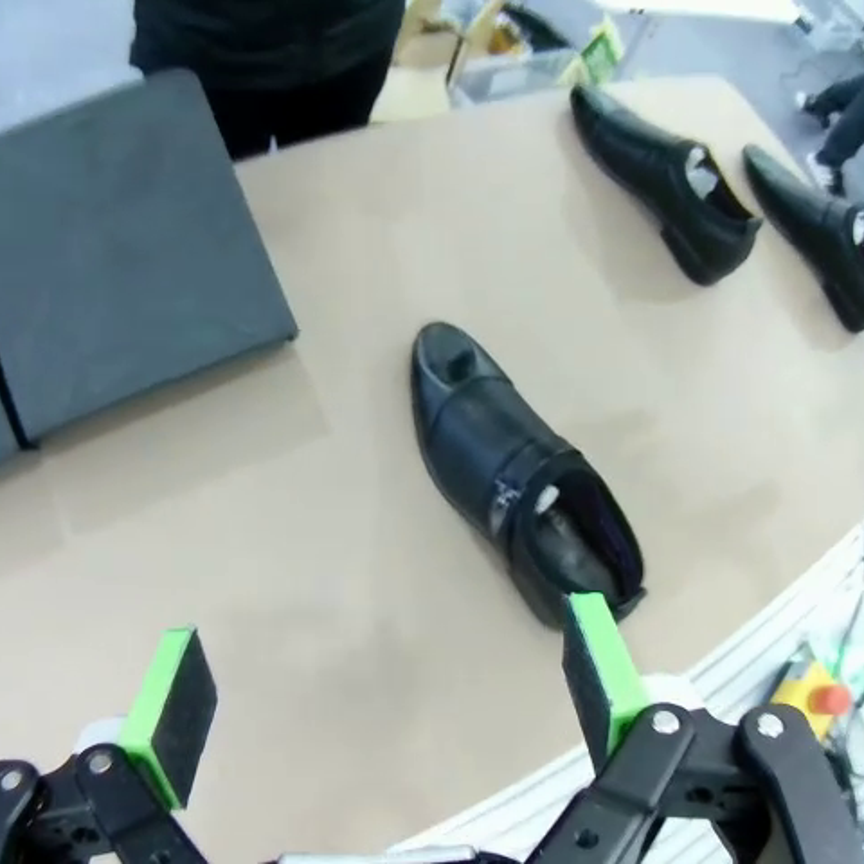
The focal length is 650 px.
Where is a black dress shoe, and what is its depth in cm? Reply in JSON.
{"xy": [510, 476], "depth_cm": 44.5}
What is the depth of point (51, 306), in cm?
42.8
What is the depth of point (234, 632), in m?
0.461
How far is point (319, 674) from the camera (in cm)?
46.1
